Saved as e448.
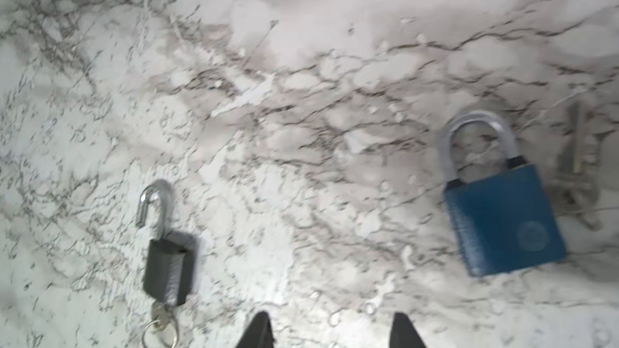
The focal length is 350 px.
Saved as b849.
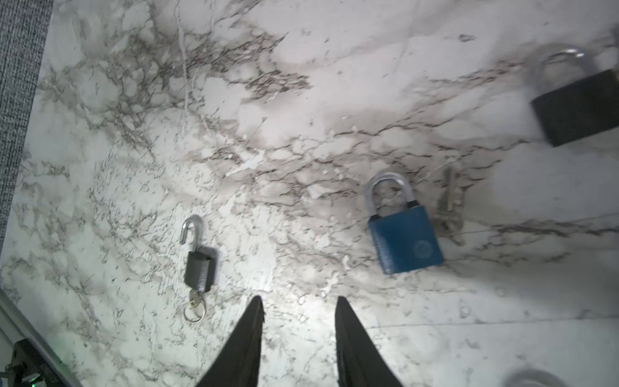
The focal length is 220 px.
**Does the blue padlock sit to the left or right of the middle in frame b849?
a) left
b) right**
b

